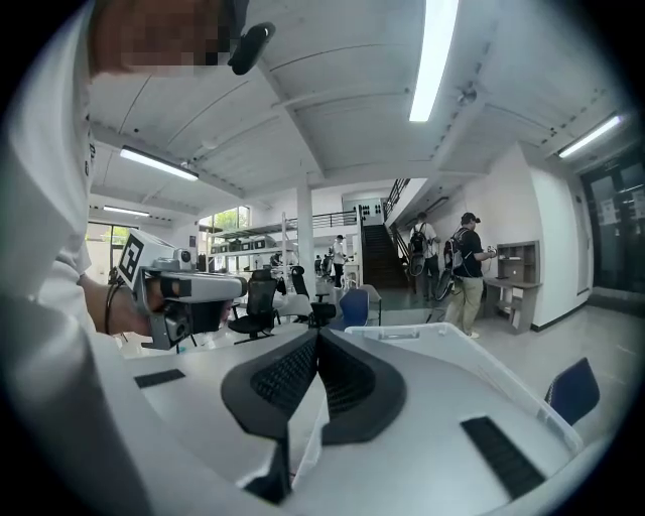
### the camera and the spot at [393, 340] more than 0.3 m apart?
yes

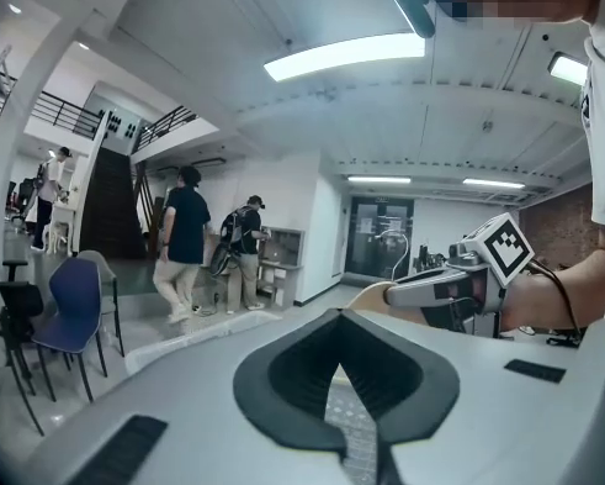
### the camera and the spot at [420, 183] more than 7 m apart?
no

